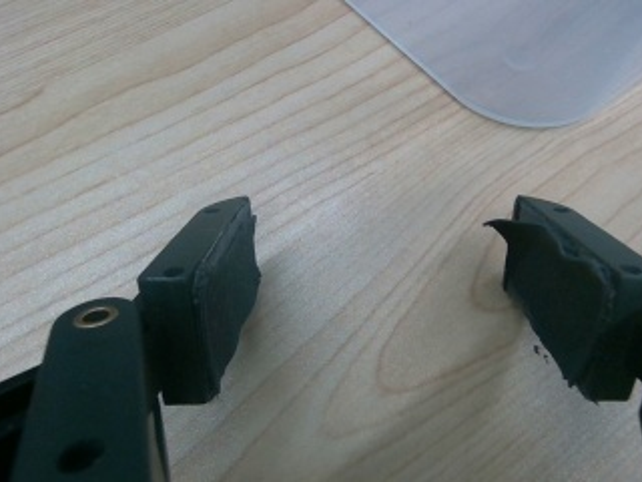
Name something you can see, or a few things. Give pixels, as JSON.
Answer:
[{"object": "clear box", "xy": [540, 49]}]

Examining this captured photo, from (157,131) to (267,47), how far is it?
0.05 metres

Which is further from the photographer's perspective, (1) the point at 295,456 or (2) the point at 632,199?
(2) the point at 632,199

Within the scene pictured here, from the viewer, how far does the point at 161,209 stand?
0.395 ft

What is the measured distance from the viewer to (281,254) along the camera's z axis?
113mm

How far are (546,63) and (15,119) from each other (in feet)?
0.54

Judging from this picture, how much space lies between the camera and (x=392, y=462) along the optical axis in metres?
0.09

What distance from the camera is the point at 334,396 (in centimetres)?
9.8

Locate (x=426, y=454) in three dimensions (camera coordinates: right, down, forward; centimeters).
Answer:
(2.3, 4.6, 9.2)

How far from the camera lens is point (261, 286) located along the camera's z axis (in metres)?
0.11

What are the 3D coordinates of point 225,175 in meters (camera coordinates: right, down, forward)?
(-0.026, -0.018, 0.124)

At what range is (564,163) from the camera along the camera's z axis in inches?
4.77

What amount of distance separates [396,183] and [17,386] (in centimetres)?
9.2

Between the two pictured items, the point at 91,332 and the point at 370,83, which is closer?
the point at 91,332

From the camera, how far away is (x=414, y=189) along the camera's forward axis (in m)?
0.12

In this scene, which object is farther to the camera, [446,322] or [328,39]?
[328,39]

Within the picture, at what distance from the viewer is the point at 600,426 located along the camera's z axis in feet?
0.30

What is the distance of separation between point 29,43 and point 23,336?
3.92 inches
